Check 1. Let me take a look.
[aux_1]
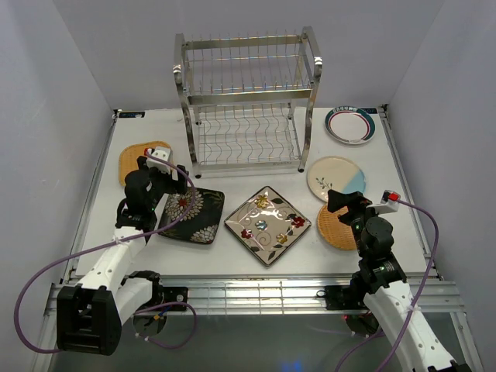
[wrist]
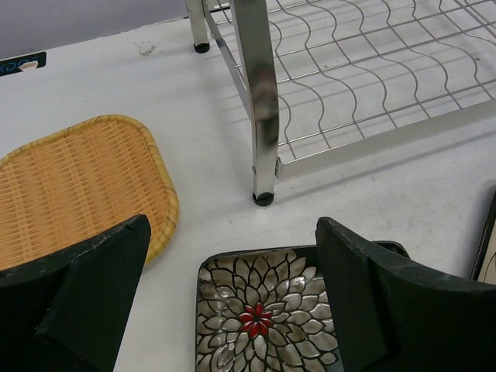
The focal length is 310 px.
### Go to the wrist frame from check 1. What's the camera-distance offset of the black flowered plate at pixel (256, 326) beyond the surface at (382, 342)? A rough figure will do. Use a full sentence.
Along the optical axis, the black flowered plate at pixel (256, 326) lies beyond the surface at (382, 342) by 18 cm.

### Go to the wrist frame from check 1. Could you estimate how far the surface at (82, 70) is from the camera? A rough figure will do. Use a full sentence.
Along the camera's viewing axis, the surface at (82, 70) is 44 cm out.

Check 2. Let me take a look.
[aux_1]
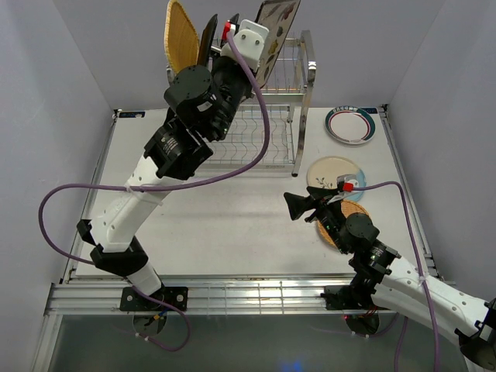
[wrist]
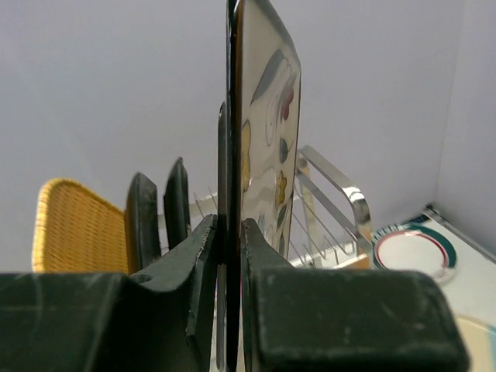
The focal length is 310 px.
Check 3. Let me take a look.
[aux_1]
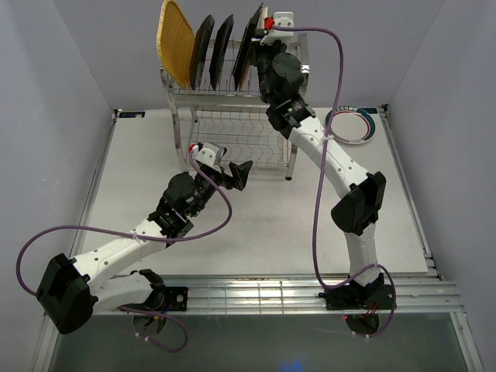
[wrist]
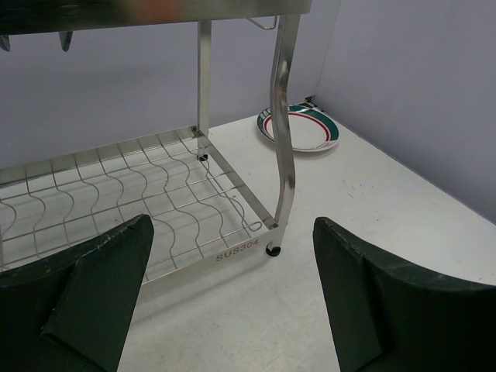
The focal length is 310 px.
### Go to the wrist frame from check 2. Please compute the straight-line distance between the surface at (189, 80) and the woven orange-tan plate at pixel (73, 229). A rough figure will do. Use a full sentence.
The distance of the surface at (189, 80) from the woven orange-tan plate at pixel (73, 229) is about 31 cm.

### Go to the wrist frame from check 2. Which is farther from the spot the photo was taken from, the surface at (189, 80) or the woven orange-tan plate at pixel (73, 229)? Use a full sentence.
From the camera's viewpoint, the farther of the surface at (189, 80) and the woven orange-tan plate at pixel (73, 229) is the surface at (189, 80).

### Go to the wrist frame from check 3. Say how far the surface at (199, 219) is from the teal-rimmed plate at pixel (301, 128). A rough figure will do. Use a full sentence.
Going straight from the surface at (199, 219) to the teal-rimmed plate at pixel (301, 128) covers 37 cm.

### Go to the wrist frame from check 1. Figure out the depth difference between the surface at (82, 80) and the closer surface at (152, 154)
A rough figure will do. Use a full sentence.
Relative to the surface at (152, 154), the surface at (82, 80) is further back by 9 cm.

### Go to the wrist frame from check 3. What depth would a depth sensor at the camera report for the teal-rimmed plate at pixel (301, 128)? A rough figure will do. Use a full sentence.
The teal-rimmed plate at pixel (301, 128) appears at a camera distance of 75 cm.

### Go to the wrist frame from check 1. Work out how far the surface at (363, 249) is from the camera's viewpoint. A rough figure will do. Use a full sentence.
Along the camera's viewing axis, the surface at (363, 249) is 10 cm out.

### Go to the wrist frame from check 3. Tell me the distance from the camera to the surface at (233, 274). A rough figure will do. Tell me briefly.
The surface at (233, 274) is at a depth of 45 cm.

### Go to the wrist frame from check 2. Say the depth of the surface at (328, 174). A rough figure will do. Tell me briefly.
The depth at the surface at (328, 174) is 44 cm.

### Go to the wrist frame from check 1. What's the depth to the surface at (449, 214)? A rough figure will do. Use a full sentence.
Measured from the camera, the surface at (449, 214) is 32 cm away.

